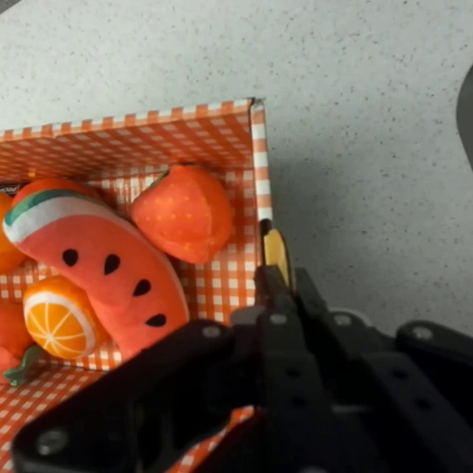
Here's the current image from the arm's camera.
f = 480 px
> If the robot turns its camera a little to the left, does the watermelon slice at <65, 228> move toward the middle of the view?
yes
> Nudge the watermelon slice at <65, 228> a little leftward in the picture: are the red fruit at <181, 211> and the watermelon slice at <65, 228> then further apart or closer together?
further apart
> Would the red fruit at <181, 211> have a smaller row number than the orange slice at <65, 327> in an image array where row 0 is the top?
yes
> In a left-to-right mirrored copy of this picture, which half holds the orange slice at <65, 327>: left or right?
right
